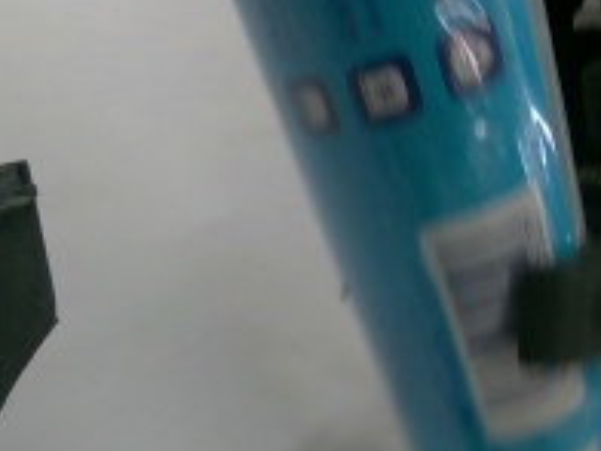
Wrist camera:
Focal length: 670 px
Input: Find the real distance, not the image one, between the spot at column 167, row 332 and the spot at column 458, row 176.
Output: Roughly 195 millimeters.
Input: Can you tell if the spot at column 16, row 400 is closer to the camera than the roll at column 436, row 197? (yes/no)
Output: no
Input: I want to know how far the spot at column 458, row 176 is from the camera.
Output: The camera is 139 millimeters from the spot at column 458, row 176.
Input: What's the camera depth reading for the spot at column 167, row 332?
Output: 300 millimeters or so.
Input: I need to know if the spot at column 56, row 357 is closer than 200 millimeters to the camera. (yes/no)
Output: no
